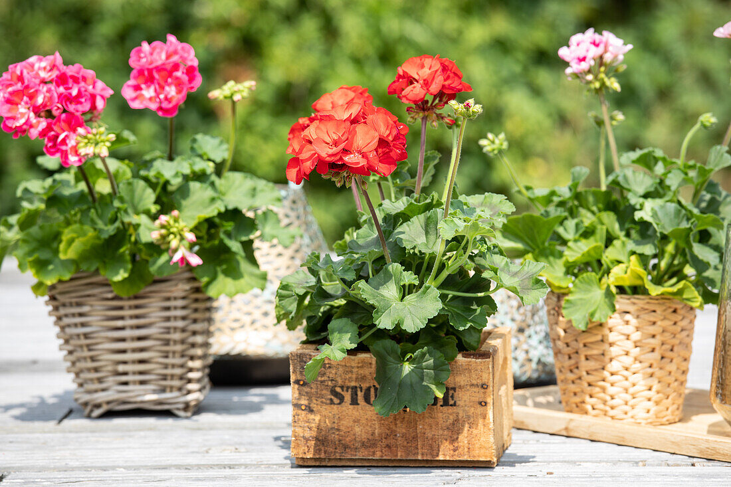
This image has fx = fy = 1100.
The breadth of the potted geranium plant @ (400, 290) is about 250 mm.
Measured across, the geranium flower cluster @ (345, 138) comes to 105 mm.
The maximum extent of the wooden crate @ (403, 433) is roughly 209 mm.
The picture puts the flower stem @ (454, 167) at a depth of 1005 mm.
